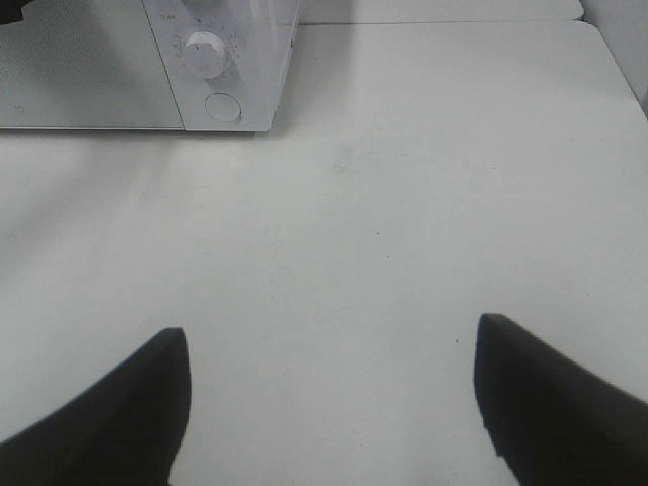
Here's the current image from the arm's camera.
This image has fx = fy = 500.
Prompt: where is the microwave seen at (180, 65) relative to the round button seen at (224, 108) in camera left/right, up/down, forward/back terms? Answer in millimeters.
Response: left by 33, up by 32, back by 36

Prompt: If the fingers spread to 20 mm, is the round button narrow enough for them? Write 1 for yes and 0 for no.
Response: 0

